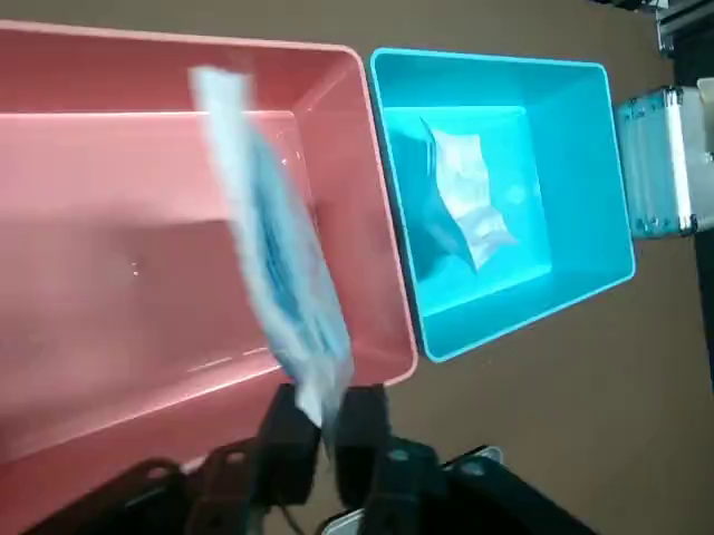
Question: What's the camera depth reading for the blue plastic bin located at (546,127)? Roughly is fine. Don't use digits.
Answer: Fifty-four centimetres.

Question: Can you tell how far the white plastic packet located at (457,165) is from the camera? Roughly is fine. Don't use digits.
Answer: Forty-five centimetres.

